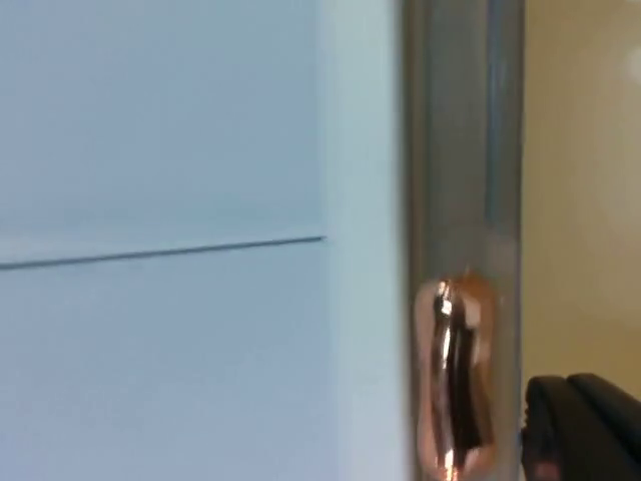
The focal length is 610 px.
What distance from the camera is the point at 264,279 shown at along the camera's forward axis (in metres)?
0.431

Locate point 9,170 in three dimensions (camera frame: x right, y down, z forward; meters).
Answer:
(-0.180, -0.046, 0.355)

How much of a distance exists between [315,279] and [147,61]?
0.184 meters

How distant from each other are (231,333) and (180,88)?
166 millimetres

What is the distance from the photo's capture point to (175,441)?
1.371 feet

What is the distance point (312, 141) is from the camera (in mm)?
436

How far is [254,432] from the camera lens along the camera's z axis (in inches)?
17.41

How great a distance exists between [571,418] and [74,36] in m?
0.348

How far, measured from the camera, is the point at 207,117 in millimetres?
402

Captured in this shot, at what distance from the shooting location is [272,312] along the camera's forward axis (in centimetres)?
43.7

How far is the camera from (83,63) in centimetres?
36.6

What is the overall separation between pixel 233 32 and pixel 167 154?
0.091m

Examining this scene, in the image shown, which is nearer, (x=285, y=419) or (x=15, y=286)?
(x=15, y=286)

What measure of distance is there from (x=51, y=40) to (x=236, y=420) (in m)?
0.270

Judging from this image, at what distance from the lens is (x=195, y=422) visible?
16.64 inches

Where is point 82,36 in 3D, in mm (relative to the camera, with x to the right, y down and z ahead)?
(-142, -126, 364)

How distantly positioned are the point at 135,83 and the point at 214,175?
0.242ft

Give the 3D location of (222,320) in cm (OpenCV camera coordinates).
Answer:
(-7.0, 4.7, 42.2)

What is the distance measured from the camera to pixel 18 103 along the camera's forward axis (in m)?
0.354
